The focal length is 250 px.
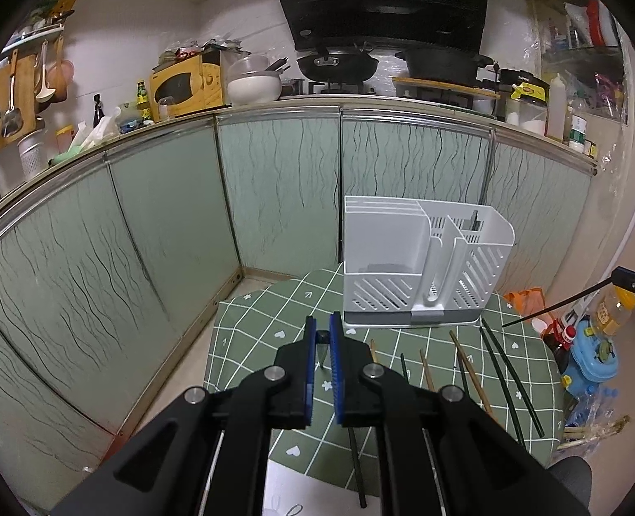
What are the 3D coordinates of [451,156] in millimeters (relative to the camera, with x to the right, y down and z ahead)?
(384, -294, 617)

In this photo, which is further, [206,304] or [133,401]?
[206,304]

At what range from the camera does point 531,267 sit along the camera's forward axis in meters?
0.678

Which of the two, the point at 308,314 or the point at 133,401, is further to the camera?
the point at 133,401

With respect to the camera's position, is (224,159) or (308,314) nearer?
(308,314)

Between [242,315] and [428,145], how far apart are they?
647mm

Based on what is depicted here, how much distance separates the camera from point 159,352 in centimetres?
68.4

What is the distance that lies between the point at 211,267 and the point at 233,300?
0.554 m

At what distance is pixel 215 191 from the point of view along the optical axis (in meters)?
0.882

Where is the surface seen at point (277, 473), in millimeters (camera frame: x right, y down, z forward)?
(-46, 244, 208)

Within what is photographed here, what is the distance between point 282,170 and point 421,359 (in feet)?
2.331

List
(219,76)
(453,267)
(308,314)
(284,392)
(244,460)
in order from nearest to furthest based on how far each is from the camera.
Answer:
(244,460), (284,392), (453,267), (308,314), (219,76)

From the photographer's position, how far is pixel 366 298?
1.140ft

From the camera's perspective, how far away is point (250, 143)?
0.783 m

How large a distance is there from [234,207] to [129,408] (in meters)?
0.843

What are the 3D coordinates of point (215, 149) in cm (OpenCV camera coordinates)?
(-37.5, -40.0, 82.0)

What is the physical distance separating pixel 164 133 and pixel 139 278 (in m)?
0.424

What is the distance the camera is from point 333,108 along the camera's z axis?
2.125 feet

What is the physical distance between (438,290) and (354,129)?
54.3cm

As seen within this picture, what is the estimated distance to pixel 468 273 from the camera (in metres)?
0.309

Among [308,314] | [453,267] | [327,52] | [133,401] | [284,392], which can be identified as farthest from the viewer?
[327,52]

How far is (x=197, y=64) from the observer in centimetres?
77.7

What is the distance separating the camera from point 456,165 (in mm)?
624
